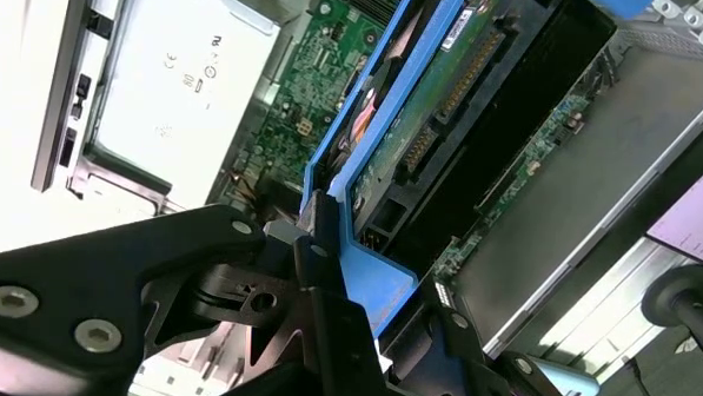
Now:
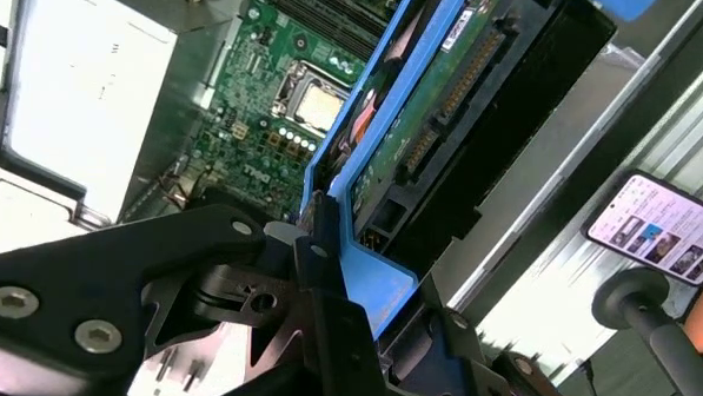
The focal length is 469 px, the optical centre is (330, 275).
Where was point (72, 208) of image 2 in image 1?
[158, 202]
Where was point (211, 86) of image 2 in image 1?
[276, 82]
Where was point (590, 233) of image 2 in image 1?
[649, 232]
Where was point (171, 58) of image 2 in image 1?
[271, 51]
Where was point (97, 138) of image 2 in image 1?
[188, 131]
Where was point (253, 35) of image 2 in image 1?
[324, 31]
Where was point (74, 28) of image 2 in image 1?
[177, 21]
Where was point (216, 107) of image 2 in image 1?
[280, 103]
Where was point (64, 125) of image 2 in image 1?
[156, 118]
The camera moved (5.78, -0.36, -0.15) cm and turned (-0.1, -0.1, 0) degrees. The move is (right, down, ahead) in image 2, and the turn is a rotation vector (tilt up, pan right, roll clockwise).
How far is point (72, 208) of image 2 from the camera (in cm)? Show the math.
Match in image 1: (158, 202)
Lens distortion: small
With the camera's turn undone = (158, 202) rotated by (0.1, 0.1, 0) degrees = (159, 201)
Disparity in x = 159 - 72 = 87 px
Pixels from centre = 159 - 330 = -171 px
Depth = (focal length * move right - pixels from centre * move ahead) / disparity = (469 * 5.78 - (-171) * (-0.15)) / 87 = (2710.82 - 25.65) / 87 = 2685.17 / 87 = 30.9 cm
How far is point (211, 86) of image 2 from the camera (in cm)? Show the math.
Match in image 1: (276, 82)
Lens distortion: small
With the camera's turn undone = (276, 82) rotated by (0.1, 0.1, 0) degrees = (277, 81)
Disparity in x = 277 - 211 = 66 px
Pixels from centre = 277 - 330 = -53 px
Depth = (focal length * move right - pixels from centre * move ahead) / disparity = (469 * 5.78 - (-53) * (-0.15)) / 66 = (2710.82 - 7.95) / 66 = 2702.87 / 66 = 41.0 cm
